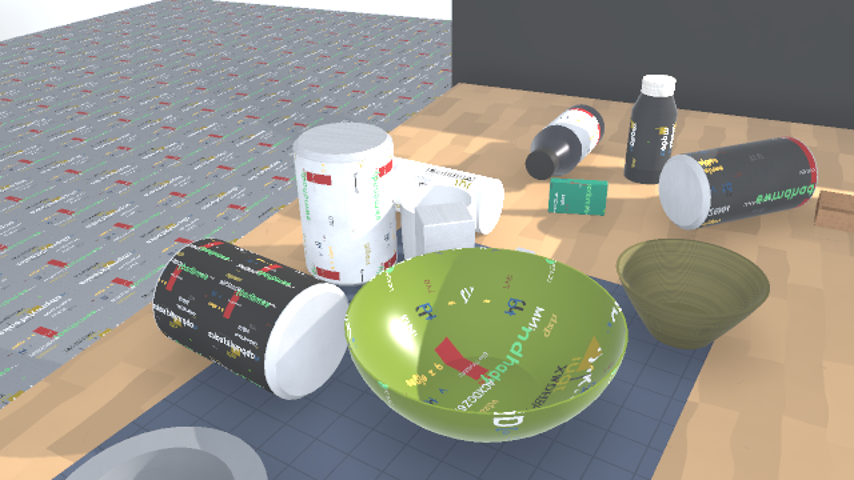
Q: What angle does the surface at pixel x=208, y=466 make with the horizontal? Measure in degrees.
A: 90 deg.
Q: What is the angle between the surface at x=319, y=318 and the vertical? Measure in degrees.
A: 0 deg.
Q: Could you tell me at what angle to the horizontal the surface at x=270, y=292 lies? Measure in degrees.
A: 17 deg.
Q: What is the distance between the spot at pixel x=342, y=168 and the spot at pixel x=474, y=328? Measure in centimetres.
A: 14 cm.
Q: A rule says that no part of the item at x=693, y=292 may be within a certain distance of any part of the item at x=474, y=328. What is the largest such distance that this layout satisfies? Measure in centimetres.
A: 3 cm.
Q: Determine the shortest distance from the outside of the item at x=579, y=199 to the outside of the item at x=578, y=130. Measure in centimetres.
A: 4 cm.
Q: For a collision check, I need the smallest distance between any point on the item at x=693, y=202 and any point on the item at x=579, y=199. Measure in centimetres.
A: 5 cm.
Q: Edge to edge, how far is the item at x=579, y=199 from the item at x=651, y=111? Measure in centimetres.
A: 8 cm.
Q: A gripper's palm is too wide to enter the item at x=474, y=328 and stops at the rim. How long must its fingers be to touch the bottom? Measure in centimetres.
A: 6 cm.
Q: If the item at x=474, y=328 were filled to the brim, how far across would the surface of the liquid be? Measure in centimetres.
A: 16 cm.
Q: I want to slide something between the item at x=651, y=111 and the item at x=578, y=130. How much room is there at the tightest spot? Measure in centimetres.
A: 4 cm.
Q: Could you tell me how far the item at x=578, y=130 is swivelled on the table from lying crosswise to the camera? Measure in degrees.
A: 60 deg.
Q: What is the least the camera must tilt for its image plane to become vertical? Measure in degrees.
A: 29 deg.
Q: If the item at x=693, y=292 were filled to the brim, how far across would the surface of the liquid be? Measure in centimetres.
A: 9 cm.
